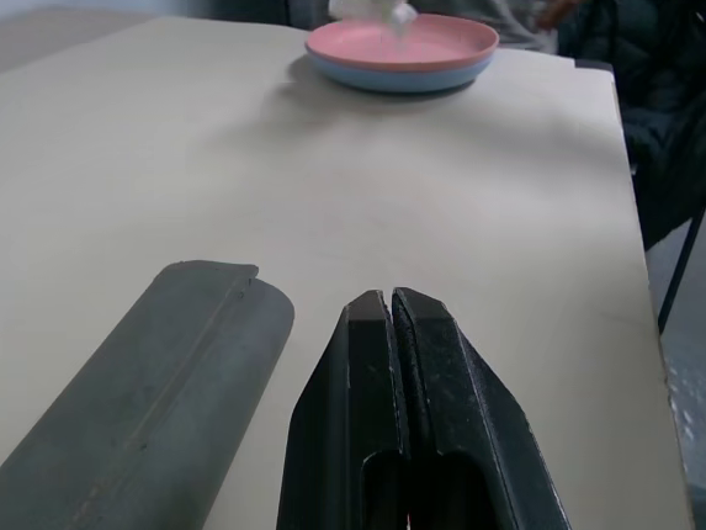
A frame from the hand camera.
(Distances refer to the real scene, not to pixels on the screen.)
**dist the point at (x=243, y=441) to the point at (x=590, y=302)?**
Best guess: 173 millimeters.

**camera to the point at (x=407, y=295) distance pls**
The point at (x=407, y=295) sits about 86 millimeters away.

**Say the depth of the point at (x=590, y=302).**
About 236 millimeters.

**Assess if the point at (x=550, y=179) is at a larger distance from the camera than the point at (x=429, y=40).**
No

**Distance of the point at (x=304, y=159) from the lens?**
337 millimeters, roughly.

